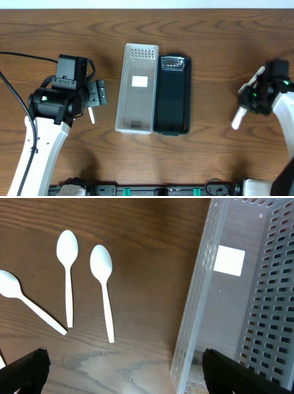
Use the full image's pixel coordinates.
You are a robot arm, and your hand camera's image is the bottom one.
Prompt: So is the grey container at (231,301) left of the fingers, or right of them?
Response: right

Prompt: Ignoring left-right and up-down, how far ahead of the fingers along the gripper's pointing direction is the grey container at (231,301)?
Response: 7.7 in

